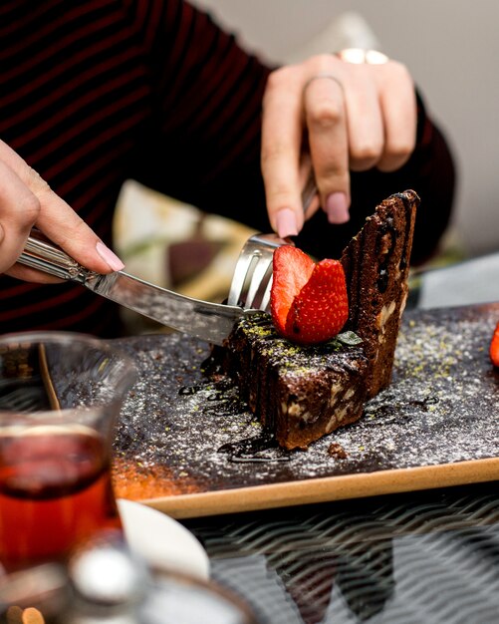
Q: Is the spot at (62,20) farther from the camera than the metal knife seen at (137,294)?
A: Yes.
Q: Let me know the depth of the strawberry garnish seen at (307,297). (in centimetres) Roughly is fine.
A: Around 49 centimetres.
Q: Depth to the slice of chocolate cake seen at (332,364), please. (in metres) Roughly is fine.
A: Around 0.49 metres.
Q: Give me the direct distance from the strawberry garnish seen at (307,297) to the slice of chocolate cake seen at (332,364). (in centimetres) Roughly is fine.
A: Around 3 centimetres.
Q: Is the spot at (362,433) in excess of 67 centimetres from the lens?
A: No.
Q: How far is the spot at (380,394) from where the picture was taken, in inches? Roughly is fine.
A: Around 21 inches.
